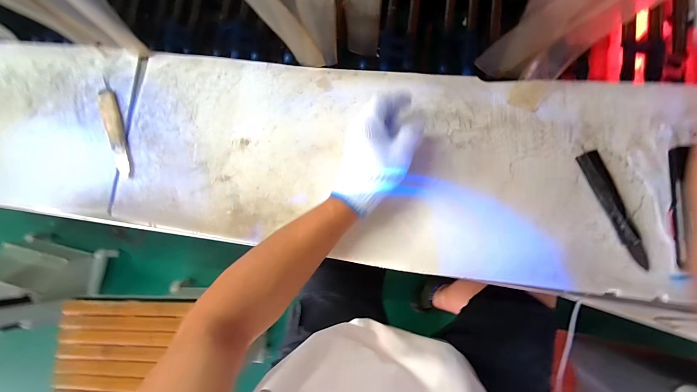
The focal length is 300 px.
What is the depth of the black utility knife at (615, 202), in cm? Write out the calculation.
Edge pixels: (584, 152), (648, 269)
Physical size parallel to the image plane ≈ 17.9 cm
Size in the image = √((648 − 584)² + (269 − 152)²) = 133 px
Depth = focal length × physical size / size in the image = 300 × 17.9 / 133 = 40.4 cm
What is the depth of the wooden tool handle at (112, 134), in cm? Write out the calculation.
Edge pixels: (104, 78), (131, 175)
Physical size parallel to the image plane ≈ 17.4 cm
Size in the image = √((131 − 104)² + (175 − 78)²) = 101 px
Depth = focal length × physical size / size in the image = 300 × 17.4 / 101 = 51.7 cm
